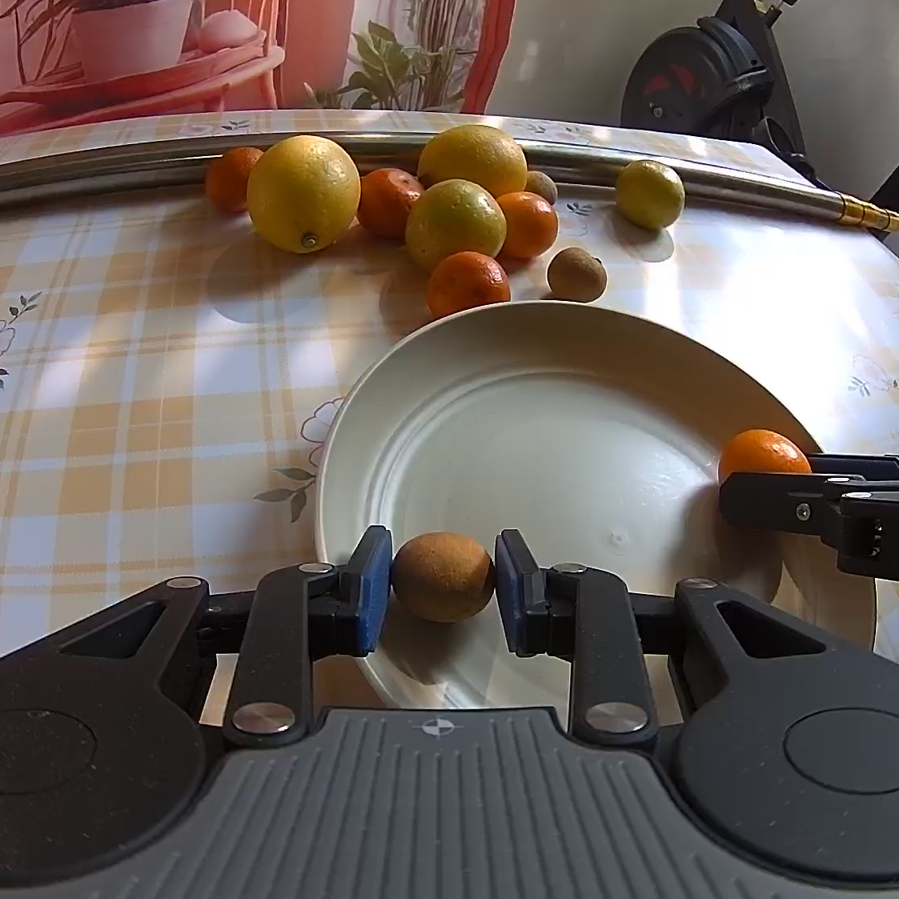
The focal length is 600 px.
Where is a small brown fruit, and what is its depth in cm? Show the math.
Location: (443, 576)
Endpoints: (443, 532), (443, 624)
Size in the image = 624 - 532 = 92 px
Real size ≈ 2.3 cm
Distance = focal length * real size / size in the image = 600 * 2.3 / 92 = 15.0 cm
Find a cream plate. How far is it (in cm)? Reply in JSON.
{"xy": [530, 371], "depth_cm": 23.5}
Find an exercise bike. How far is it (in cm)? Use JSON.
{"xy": [756, 58], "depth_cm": 95.2}
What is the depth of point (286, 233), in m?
0.256
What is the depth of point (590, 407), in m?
0.232
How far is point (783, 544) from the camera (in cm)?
19.9
